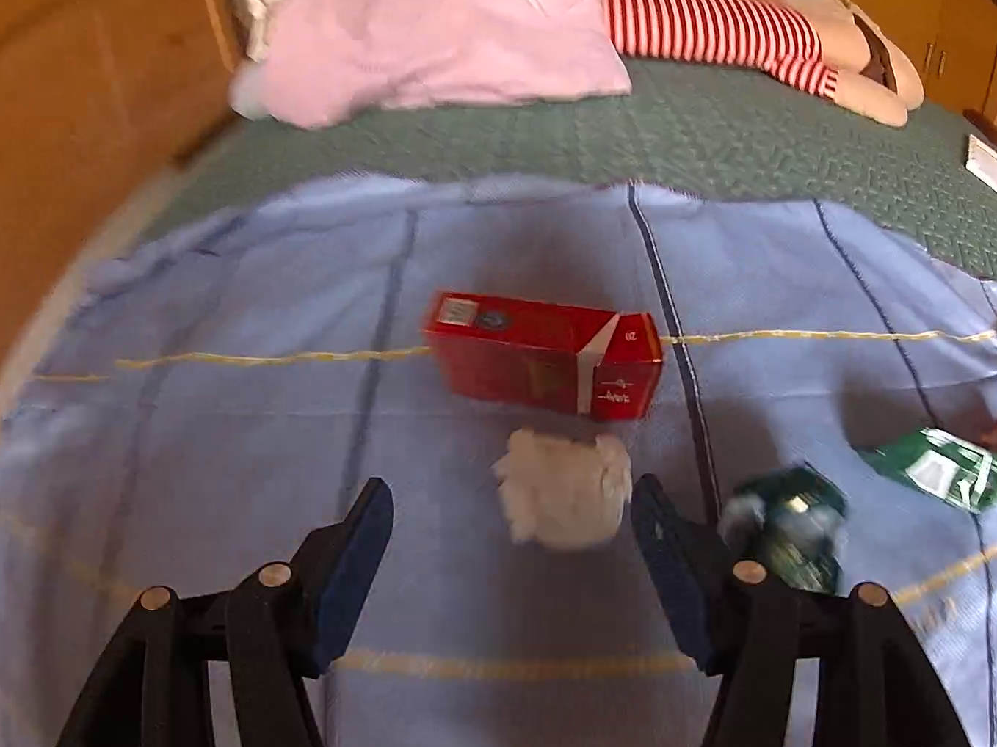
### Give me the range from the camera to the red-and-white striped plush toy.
53.3 centimetres.

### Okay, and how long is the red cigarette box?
9.6 centimetres.

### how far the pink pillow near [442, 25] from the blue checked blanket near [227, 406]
51.3 centimetres.

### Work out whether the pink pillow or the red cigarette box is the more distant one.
The pink pillow.

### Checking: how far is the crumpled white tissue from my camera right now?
18.6 centimetres.

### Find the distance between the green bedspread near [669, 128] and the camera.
40.9 centimetres.

